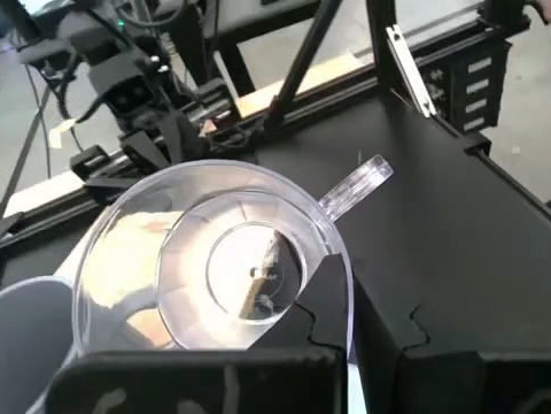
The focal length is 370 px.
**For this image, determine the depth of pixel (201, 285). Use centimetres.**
15 centimetres

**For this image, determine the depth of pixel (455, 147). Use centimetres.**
50 centimetres

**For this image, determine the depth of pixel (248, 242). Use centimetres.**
15 centimetres

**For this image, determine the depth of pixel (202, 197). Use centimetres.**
14 centimetres

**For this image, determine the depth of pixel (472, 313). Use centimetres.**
34 centimetres

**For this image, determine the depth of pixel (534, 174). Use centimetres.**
137 centimetres

